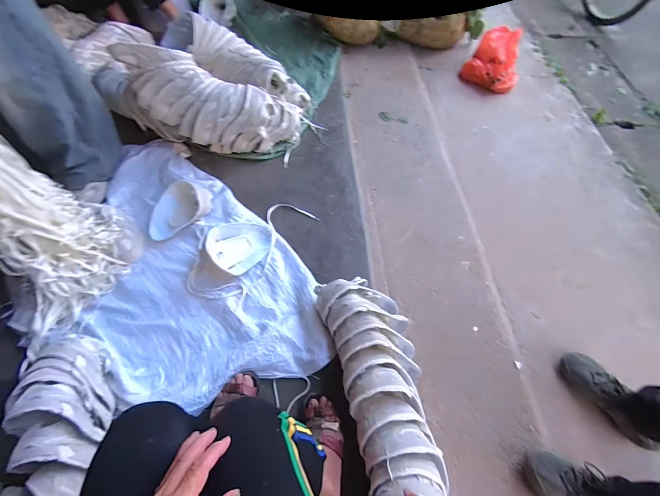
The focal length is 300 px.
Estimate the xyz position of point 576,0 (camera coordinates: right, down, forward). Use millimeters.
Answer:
(1461, -1467, 1791)

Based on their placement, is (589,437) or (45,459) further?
(589,437)

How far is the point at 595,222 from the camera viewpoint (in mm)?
1043

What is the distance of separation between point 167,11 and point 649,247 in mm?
2294

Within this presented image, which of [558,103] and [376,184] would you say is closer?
[376,184]

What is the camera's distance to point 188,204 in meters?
1.046

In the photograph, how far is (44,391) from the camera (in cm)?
65.8

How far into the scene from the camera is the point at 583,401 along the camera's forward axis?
2.719 ft

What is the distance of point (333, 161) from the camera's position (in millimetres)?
1182

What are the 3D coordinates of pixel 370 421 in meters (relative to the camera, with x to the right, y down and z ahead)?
(0.090, 0.383, 0.667)

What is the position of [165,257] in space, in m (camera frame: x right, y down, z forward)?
(-0.537, 0.030, 0.986)

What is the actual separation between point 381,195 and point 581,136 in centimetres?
96.7

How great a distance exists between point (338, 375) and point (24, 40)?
115.7cm

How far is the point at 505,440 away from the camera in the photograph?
2.523ft

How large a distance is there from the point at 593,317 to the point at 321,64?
1526mm

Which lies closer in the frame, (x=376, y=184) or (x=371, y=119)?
(x=376, y=184)

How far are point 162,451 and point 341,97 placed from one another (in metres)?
1.422

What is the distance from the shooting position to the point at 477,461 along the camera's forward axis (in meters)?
0.747

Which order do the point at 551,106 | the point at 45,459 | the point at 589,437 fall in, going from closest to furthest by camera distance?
the point at 45,459, the point at 589,437, the point at 551,106

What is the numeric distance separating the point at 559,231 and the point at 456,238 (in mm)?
377

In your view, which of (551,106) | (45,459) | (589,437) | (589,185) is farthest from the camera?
(551,106)

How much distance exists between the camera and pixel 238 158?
1.227m

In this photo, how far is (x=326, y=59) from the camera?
1.522m
